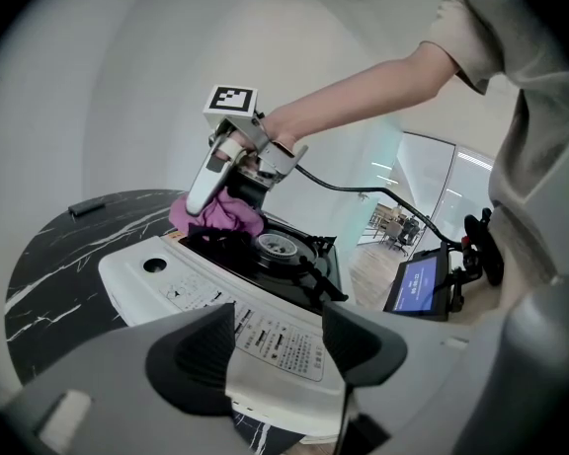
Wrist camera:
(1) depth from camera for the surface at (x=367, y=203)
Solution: 218.1 cm
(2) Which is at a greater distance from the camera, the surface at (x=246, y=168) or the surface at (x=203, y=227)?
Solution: the surface at (x=246, y=168)
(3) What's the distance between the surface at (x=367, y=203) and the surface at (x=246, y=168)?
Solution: 241.9 cm
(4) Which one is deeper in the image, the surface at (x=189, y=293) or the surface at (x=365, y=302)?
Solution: the surface at (x=365, y=302)
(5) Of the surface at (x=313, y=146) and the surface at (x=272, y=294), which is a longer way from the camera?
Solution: the surface at (x=313, y=146)
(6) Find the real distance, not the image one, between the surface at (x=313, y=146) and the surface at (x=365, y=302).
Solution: 176.8 cm
